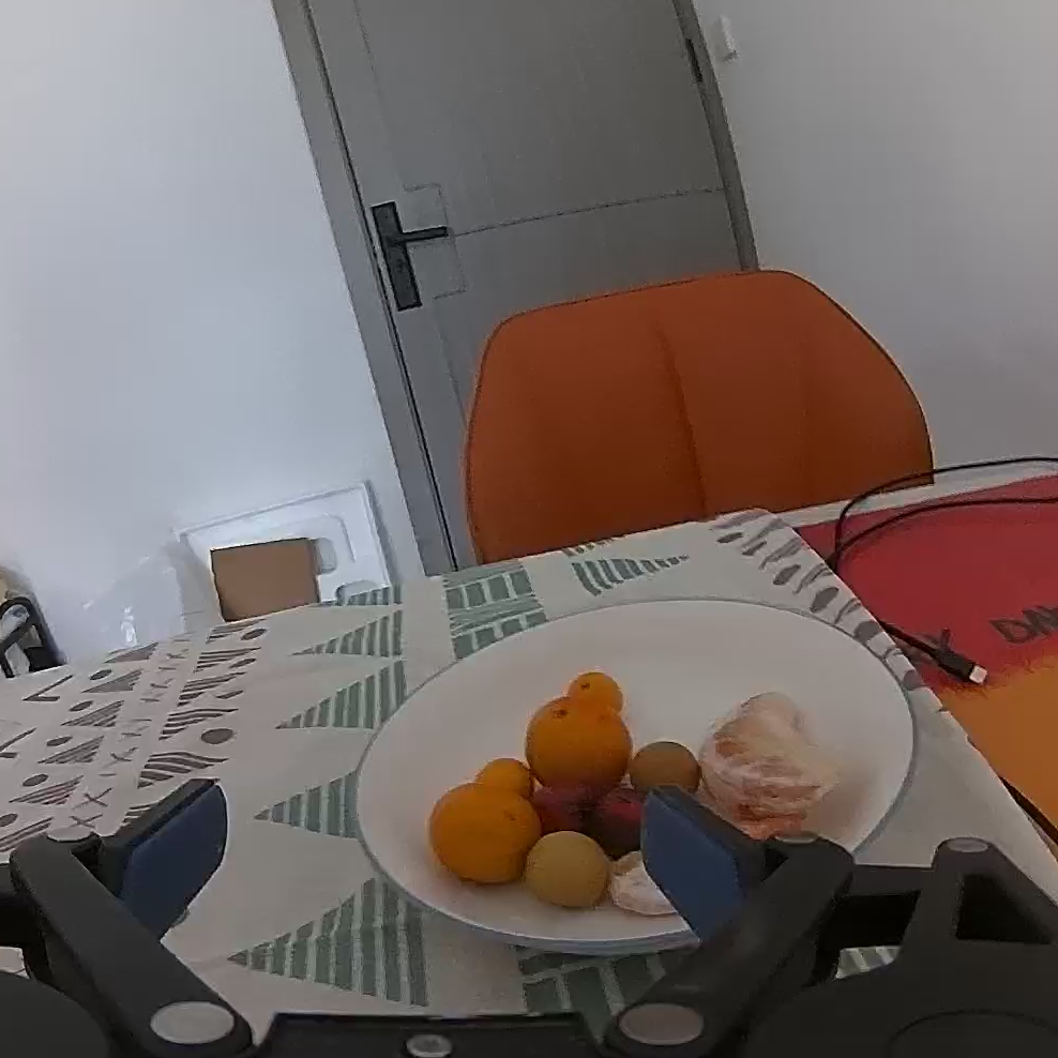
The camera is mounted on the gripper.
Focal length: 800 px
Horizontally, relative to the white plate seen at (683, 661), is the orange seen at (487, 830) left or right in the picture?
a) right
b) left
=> b
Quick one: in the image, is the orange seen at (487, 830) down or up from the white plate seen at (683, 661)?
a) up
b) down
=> b
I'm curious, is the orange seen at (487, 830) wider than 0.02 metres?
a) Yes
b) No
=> a
